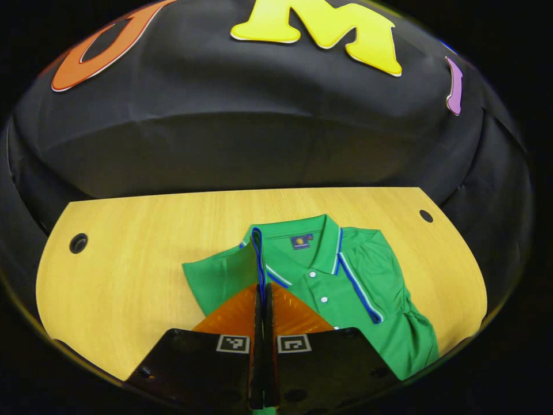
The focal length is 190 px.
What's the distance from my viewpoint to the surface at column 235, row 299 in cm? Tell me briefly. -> Around 11.1 cm.
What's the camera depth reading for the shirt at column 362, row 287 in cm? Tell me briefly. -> The depth is 22.1 cm.
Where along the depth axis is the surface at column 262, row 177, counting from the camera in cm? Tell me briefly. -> Around 36.7 cm.
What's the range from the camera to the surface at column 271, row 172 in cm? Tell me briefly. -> 36.3 cm or so.
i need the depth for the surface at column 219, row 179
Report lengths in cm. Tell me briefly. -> About 34.8 cm.
